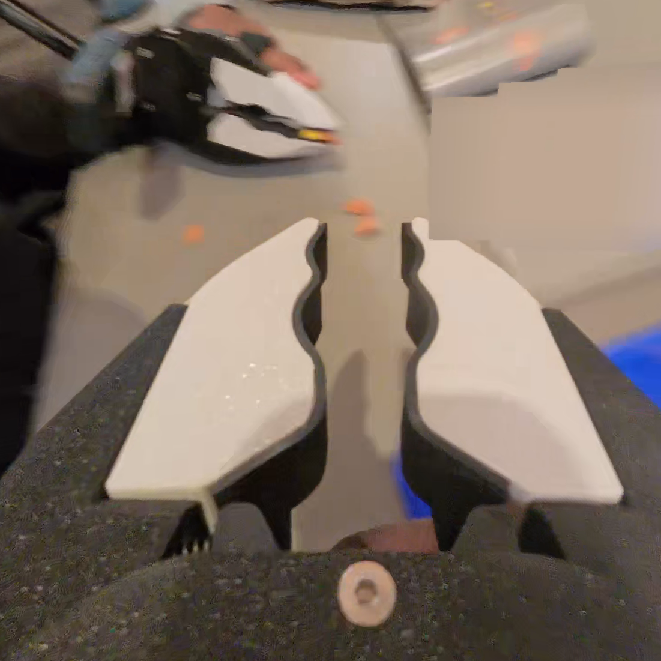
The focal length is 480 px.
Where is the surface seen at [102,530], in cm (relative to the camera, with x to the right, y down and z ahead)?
(-2.7, 2.3, 6.5)

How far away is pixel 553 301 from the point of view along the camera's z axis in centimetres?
28.8

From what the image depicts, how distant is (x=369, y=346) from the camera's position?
1.017 feet

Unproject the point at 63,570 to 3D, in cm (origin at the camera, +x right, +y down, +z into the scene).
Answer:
(-2.9, 2.6, 6.2)

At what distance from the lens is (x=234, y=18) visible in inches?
13.45

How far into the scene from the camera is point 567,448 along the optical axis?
0.070 metres

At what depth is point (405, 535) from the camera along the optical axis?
0.265 meters

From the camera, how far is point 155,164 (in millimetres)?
425

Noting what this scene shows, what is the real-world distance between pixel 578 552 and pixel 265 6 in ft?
1.907

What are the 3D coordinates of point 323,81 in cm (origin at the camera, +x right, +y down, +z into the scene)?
(-0.5, -23.2, 41.7)

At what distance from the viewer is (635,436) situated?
0.071m

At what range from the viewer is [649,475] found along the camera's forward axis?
66 millimetres

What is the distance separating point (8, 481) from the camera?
0.070 m
